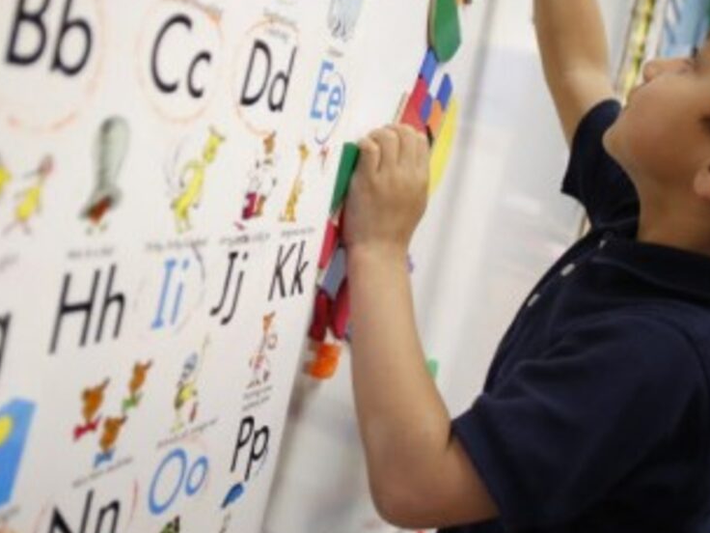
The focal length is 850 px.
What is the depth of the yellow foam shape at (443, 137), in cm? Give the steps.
Edges: (454, 95), (433, 190)
Physical size ~ 8.6 cm
Size in pixels = sqrt((454 - 433)**2 + (190 - 95)**2) = 97 px
Depth = focal length * physical size / size in pixels = 850 * 8.6 / 97 = 75.4 cm
